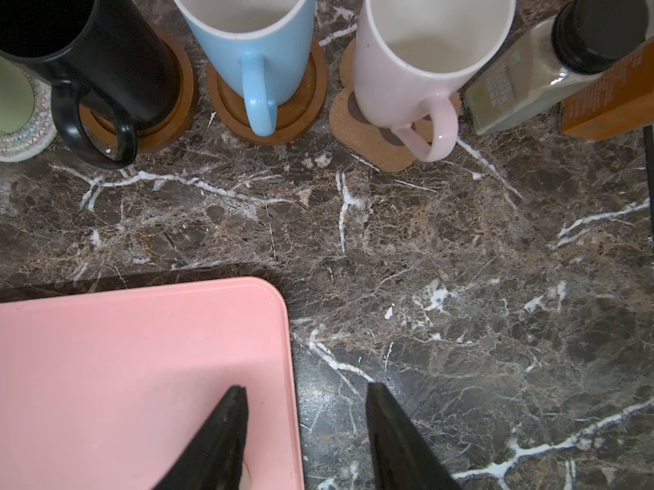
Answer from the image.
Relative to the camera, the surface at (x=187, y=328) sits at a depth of 24 cm.
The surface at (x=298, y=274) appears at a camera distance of 26 cm.
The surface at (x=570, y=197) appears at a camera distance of 27 cm.
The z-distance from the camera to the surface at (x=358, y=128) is 25 cm.
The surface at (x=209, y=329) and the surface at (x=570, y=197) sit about 35 cm from each other.
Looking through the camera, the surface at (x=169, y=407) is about 24 cm away.
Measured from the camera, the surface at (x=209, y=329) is 25 cm away.
